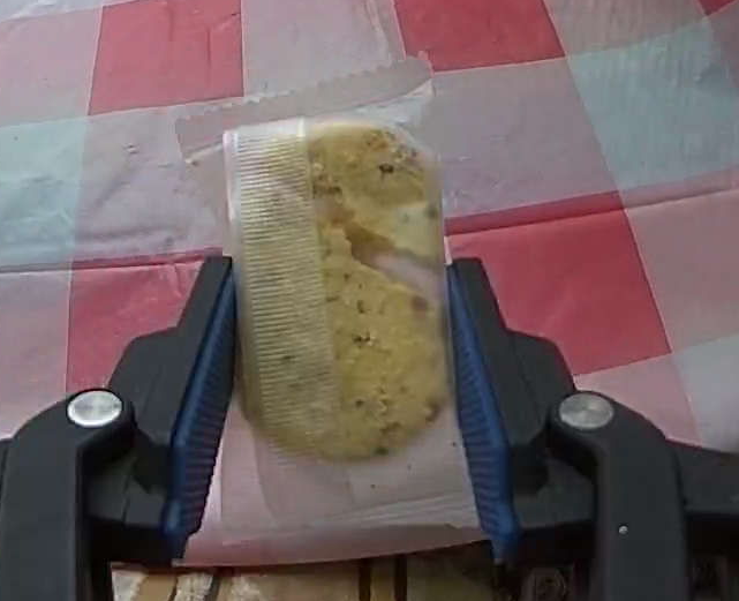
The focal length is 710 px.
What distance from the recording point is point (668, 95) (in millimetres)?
220

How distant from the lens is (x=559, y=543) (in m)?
0.078

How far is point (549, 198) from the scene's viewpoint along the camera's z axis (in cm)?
20.9

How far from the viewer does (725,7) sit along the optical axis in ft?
0.691

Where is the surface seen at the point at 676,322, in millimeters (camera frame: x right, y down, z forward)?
(87, 10, 192)

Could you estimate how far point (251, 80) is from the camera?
0.750ft

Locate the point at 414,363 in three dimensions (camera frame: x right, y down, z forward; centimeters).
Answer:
(0.7, 1.1, 11.8)

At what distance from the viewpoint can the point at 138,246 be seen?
20.5 cm

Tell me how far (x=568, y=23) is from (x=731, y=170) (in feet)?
0.261

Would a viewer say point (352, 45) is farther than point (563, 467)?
Yes

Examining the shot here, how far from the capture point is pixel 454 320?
0.113 metres

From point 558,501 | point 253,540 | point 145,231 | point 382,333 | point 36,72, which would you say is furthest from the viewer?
point 36,72

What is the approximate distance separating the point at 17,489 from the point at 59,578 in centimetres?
1.4

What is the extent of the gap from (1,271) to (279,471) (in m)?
0.136

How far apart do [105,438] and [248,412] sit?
0.037 meters

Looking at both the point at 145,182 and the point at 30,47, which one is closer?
the point at 145,182

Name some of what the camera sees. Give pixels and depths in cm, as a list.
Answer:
- yellow cake (352, 290): 11.9 cm

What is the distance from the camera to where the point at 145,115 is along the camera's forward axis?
0.733 feet
